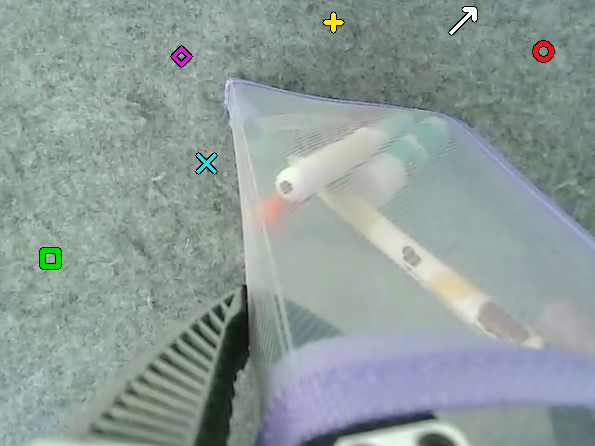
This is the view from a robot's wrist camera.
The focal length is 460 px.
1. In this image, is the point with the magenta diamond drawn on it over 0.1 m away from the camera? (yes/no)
yes
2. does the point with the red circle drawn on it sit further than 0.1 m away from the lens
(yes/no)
yes
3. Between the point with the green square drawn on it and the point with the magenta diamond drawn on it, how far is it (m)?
0.134
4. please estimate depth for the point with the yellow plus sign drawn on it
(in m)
0.267
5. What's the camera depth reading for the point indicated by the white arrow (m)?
0.276
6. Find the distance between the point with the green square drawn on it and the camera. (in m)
0.255
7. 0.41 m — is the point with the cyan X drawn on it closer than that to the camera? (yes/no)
yes
